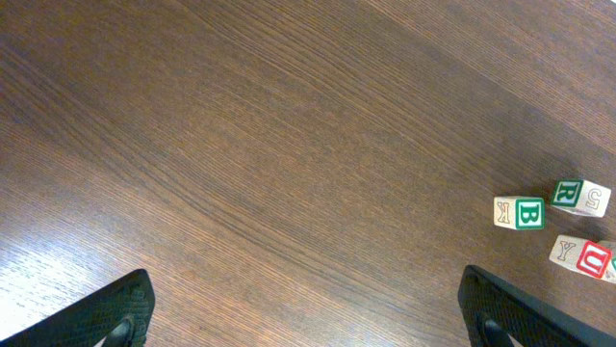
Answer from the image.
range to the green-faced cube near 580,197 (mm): 303
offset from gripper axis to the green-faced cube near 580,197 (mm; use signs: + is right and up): +267, -81
